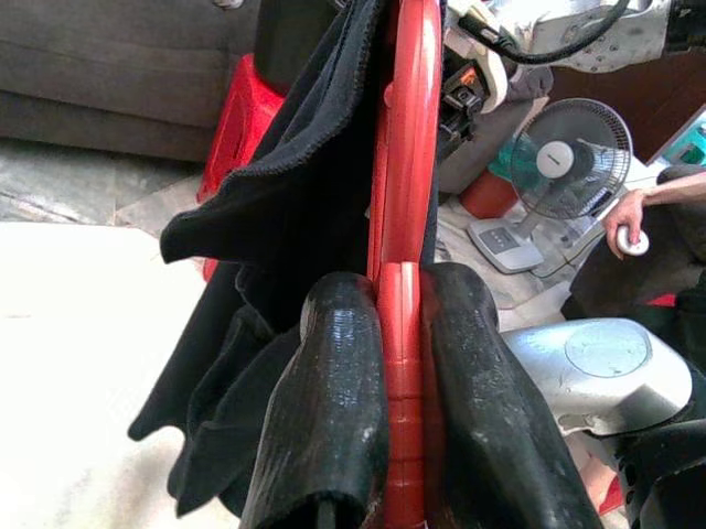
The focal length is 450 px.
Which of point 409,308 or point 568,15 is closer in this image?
point 409,308

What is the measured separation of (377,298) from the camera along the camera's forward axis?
8.5 centimetres

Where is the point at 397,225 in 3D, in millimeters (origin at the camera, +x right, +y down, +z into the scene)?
(7, -8, 84)

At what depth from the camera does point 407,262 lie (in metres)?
0.084

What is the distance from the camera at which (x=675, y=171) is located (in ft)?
3.516

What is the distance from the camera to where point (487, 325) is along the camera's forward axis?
0.230 feet

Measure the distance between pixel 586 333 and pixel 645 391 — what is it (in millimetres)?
51

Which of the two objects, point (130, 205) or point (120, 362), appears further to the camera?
point (130, 205)

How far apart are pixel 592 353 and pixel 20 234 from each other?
3.490 feet

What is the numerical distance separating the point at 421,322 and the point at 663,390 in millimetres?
292

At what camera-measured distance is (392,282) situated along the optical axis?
8.3 centimetres

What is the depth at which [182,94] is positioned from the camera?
39.05 inches

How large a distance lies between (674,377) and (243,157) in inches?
31.46

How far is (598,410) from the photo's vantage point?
295mm

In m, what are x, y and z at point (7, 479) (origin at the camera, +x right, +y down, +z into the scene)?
(-0.519, 0.312, 0.657)

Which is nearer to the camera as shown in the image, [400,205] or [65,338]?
[400,205]

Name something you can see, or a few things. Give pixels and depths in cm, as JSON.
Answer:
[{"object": "fan", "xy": [557, 165], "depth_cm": 127.4}, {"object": "red bar", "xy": [406, 143], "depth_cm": 8.5}]

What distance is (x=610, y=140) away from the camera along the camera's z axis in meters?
1.165
